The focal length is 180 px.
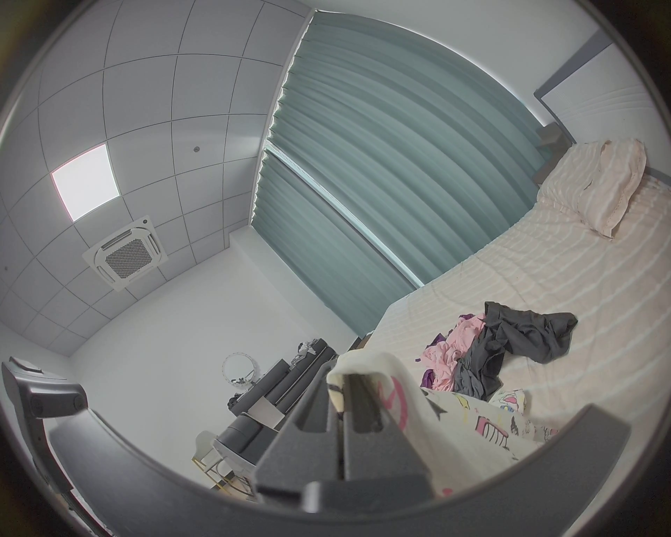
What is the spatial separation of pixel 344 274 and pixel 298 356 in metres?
1.429

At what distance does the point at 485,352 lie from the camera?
36.8 cm

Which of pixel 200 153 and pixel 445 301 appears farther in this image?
pixel 200 153

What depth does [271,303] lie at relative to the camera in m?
2.950

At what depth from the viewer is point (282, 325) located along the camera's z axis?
283.8 centimetres

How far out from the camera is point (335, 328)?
9.503ft

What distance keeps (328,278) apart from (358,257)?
2.349 ft

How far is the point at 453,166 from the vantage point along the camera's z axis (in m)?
1.126

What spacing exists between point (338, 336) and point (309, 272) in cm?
114.3

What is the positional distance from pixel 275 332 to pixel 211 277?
4.791ft

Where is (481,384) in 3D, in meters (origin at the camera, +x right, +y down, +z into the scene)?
(0.390, 0.306, 0.344)

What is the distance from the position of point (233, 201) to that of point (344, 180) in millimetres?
1805

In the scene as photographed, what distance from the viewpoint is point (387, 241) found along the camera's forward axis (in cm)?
181.5

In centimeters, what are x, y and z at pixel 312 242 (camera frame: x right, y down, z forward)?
(-30.8, -35.6, 245.8)

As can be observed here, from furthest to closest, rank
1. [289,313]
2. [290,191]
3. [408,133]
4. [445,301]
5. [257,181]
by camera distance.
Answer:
[289,313]
[257,181]
[290,191]
[408,133]
[445,301]

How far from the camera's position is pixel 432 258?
5.286 feet

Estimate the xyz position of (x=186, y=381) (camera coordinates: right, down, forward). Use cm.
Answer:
(-213.2, 161.9, 186.4)

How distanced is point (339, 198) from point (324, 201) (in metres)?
0.217

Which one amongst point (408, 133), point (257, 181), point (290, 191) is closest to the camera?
point (408, 133)

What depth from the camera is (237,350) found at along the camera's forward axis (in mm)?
2402

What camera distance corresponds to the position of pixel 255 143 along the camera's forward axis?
192.8 cm

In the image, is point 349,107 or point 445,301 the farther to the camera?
point 349,107

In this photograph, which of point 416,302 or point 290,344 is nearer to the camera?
point 416,302
